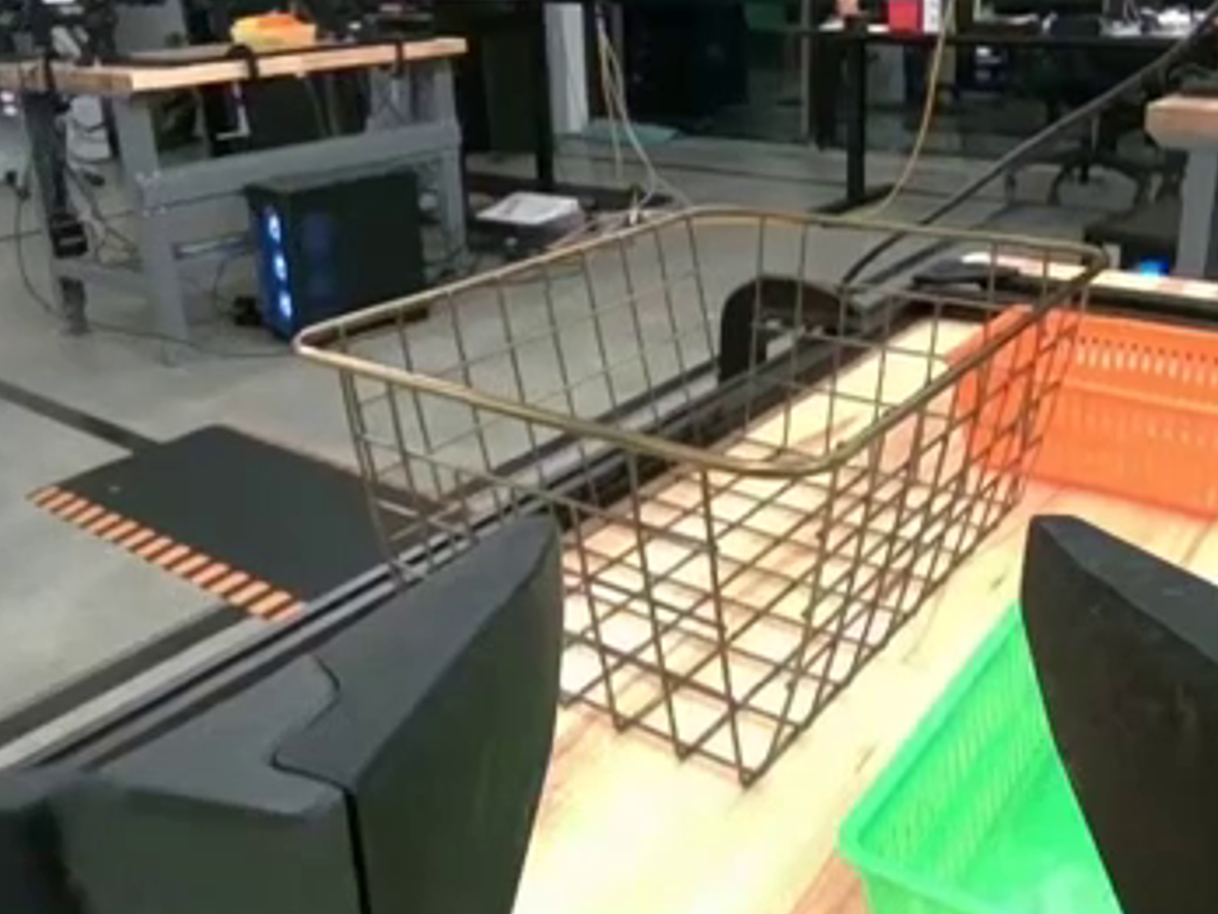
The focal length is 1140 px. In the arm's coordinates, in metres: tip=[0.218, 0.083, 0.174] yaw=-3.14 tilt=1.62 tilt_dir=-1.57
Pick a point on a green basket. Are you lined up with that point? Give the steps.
Green basket: at (967, 849)
Where the gripper would land if it went straight down: below the picture
Gap right in the picture ≈ 0.062 m
Gap up in the picture ≈ 0.160 m
Picture right, in the arm's axes = (cos(yaw), sin(yaw)) = (cos(-3.14), sin(-3.14)) = (-1.000, -0.002)
Picture up, in the arm's axes = (-sin(yaw), cos(yaw)) = (0.002, -1.000)
Move = gap right · picture right + gap up · picture up = 0.062 · (-1.000, -0.002) + 0.160 · (0.002, -1.000) = (-0.062, -0.160) m
New position = tip + move = (0.218, 0.083) + (-0.062, -0.160) = (0.156, -0.077) m
Distance to move = √((-0.062)² + (-0.160)²) = 0.172 m
Lined up (within 0.02 m)? 0.172 ≥ 0.02, so no
